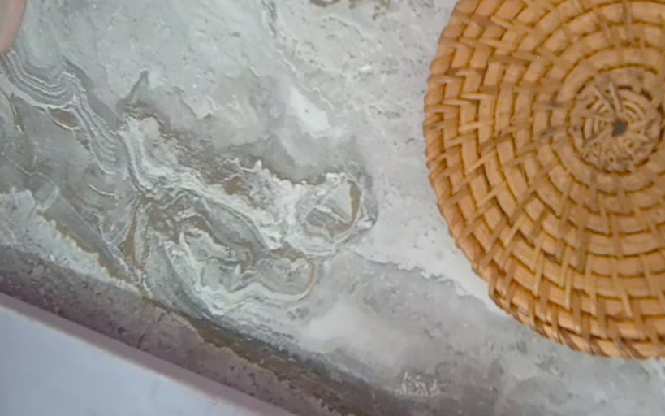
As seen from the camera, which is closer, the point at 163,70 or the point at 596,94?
the point at 596,94

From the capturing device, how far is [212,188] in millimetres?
198

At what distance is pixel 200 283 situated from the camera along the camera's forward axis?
203 mm

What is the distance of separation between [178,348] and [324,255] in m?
0.067

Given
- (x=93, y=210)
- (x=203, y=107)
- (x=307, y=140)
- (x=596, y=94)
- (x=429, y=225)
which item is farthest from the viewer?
(x=93, y=210)

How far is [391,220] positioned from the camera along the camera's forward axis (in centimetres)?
16.2

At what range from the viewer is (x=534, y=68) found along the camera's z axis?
13.1 centimetres

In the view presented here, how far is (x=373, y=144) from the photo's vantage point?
6.44 inches

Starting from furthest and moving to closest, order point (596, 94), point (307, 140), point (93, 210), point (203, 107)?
point (93, 210), point (203, 107), point (307, 140), point (596, 94)

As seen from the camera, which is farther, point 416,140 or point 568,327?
point 416,140

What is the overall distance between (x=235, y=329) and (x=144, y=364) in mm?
28

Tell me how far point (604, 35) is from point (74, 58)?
18.9 cm

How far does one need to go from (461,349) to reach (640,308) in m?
0.051

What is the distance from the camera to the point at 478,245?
14.3 cm

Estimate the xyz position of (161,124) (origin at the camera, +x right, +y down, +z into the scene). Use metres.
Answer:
(-0.054, -0.027, 0.208)

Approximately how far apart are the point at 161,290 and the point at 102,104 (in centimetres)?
6.6

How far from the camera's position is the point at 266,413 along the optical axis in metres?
0.174

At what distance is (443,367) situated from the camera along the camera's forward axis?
15.6 centimetres

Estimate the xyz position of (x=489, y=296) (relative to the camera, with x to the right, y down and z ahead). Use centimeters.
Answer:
(4.4, 2.3, 14.8)

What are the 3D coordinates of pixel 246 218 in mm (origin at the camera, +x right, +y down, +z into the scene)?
(-25, 3, 191)

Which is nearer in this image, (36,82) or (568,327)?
(568,327)

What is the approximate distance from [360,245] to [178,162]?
73mm

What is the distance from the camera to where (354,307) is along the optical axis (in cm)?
17.1
